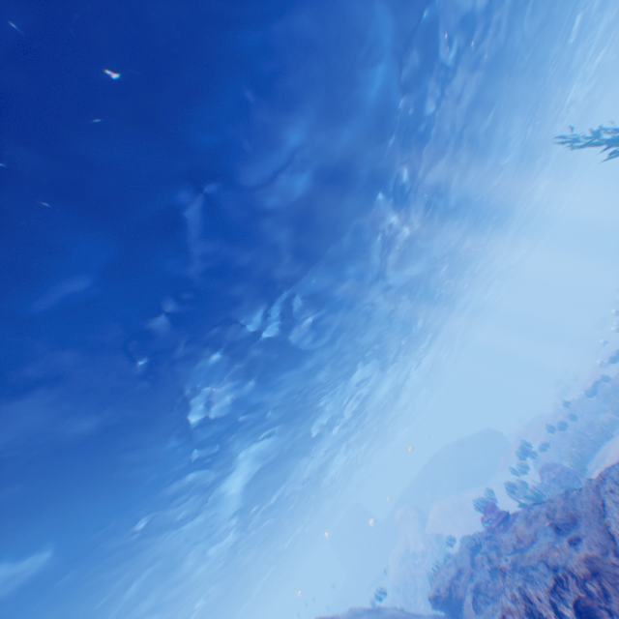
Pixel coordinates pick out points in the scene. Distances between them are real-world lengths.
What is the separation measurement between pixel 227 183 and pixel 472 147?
14.9 m

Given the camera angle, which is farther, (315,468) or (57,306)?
(315,468)

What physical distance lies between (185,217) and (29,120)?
10.00 feet

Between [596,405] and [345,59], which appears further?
[596,405]

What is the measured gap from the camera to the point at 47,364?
7.01 metres

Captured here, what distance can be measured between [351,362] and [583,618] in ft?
51.6

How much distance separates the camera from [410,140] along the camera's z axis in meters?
12.3

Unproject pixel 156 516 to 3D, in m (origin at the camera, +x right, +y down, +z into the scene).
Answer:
(-6.66, 9.01, 13.44)

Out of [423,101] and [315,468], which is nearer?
[423,101]

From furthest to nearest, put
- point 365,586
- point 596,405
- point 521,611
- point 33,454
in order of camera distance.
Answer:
point 365,586
point 596,405
point 33,454
point 521,611

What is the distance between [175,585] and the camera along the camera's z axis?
18.9 metres

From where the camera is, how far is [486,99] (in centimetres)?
1493

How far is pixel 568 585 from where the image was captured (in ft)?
16.7

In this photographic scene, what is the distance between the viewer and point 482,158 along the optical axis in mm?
18156

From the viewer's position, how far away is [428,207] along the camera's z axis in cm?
1658

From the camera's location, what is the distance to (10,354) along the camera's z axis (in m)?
6.39

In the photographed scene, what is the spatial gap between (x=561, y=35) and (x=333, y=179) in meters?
18.3

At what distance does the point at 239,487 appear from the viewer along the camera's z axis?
18.1 metres

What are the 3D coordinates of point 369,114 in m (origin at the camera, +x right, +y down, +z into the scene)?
(1.96, -6.32, 10.03)

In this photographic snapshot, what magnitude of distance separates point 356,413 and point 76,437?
2278 cm

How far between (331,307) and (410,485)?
3392cm

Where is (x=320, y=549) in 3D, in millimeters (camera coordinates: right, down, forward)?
(2244, 48487, 62438)

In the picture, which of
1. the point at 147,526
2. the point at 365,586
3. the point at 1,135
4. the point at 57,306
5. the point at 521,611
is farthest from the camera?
the point at 365,586
